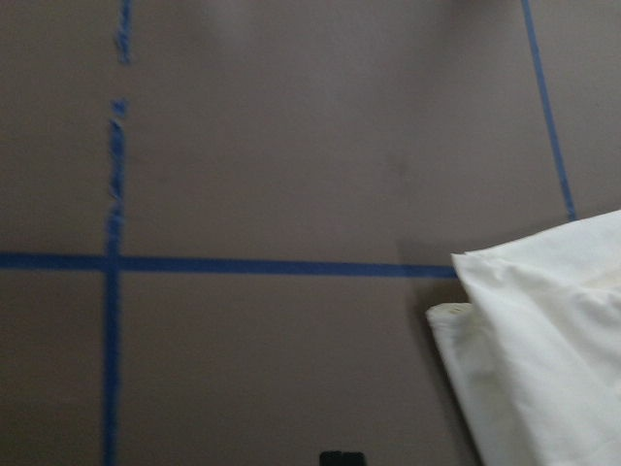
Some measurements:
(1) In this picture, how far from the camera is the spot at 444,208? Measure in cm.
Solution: 38.1 cm
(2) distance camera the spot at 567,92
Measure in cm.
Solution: 46.8 cm
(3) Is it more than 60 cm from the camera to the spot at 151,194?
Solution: no
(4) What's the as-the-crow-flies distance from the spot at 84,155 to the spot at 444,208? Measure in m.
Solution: 0.279 m
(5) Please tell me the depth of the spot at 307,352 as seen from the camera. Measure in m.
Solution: 0.314 m
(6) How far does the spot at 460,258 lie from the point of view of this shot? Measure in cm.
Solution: 35.0 cm
